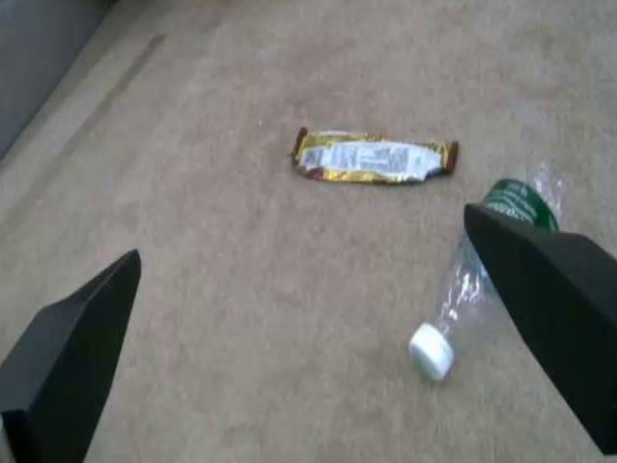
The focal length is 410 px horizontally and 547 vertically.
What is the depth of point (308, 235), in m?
0.457
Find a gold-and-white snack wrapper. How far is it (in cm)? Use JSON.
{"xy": [373, 156], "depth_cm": 49.0}
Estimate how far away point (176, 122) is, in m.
0.680
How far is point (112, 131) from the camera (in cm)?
71.7
